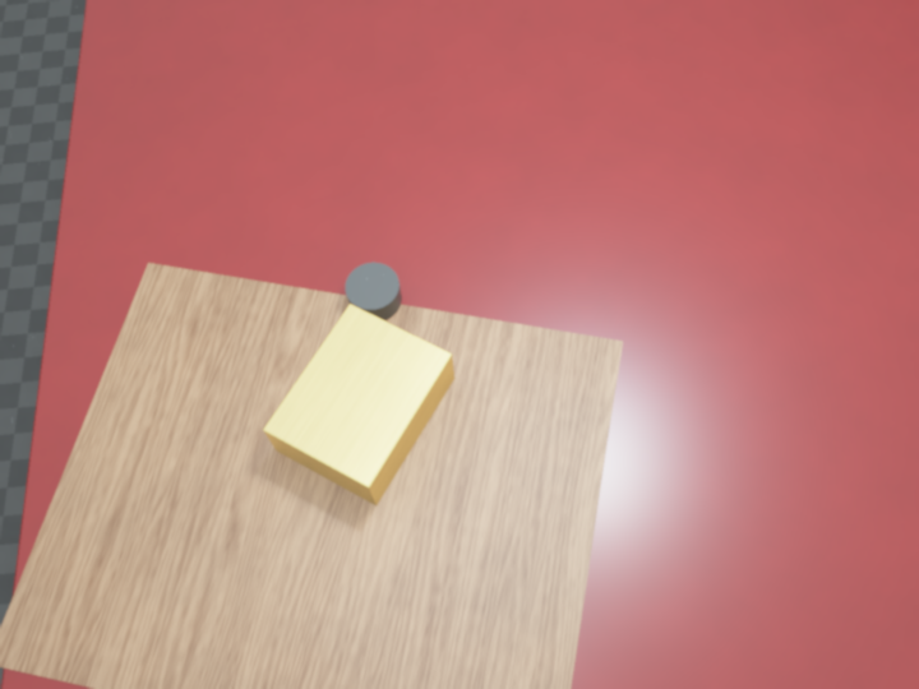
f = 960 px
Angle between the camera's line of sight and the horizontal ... 64 deg
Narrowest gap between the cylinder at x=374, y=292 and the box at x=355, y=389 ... 1.0 cm
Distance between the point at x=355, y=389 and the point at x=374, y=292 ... 10.1 cm
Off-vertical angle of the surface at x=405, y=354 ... 90 deg
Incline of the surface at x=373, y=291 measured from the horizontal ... 0 deg
